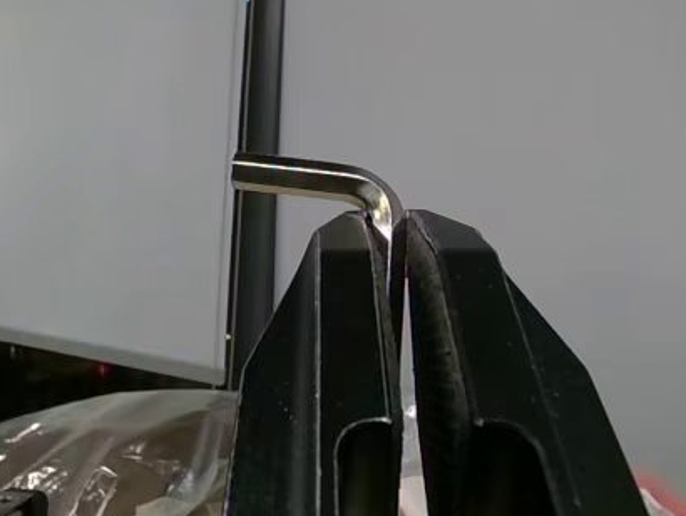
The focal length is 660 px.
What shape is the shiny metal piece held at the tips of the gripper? It is bent into an L shape with a rounded corner.
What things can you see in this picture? I can see a hex key, two black gripper fingers, clear plastic, a pale panel with a dark vertical strip beside it, and a plain grey background.
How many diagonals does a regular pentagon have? A regular pentagon has five diagonals.
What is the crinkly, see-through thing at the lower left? It looks like a clear plastic bag or wrapping.
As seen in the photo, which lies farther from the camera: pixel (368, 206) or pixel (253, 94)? pixel (253, 94)
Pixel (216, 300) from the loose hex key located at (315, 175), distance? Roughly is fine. 795 mm
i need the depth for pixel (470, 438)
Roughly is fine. 63 mm
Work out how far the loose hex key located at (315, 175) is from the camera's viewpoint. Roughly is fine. 102 mm
